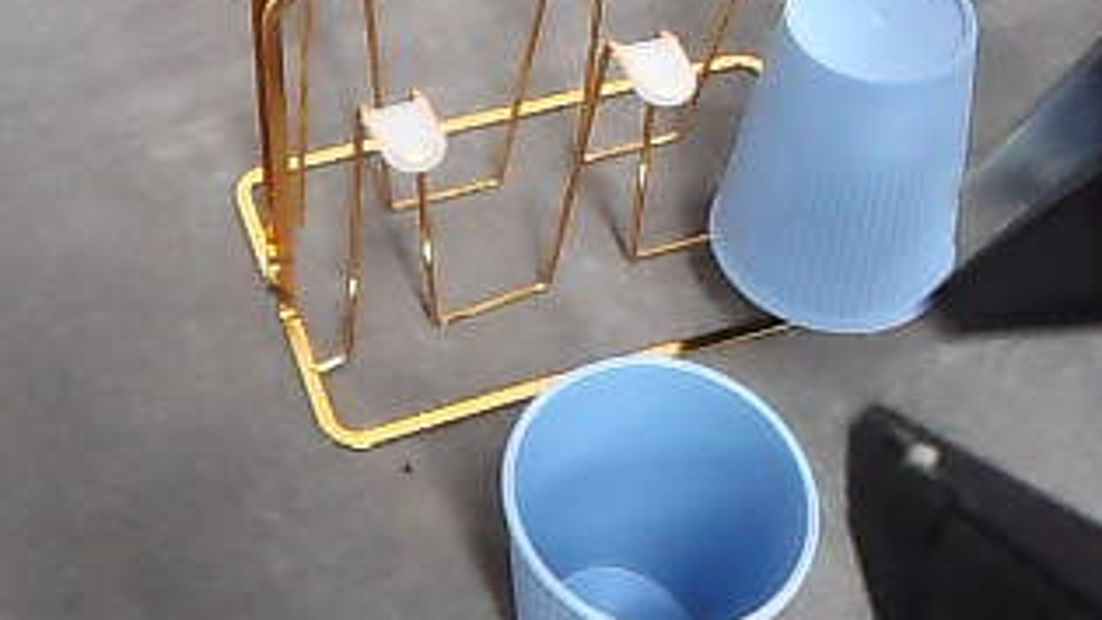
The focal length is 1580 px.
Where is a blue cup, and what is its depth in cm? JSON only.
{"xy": [662, 520], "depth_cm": 48.2}
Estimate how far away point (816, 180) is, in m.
0.497
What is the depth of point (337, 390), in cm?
56.4
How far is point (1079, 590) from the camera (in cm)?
9.8
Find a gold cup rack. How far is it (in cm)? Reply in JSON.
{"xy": [390, 134], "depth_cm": 45.5}
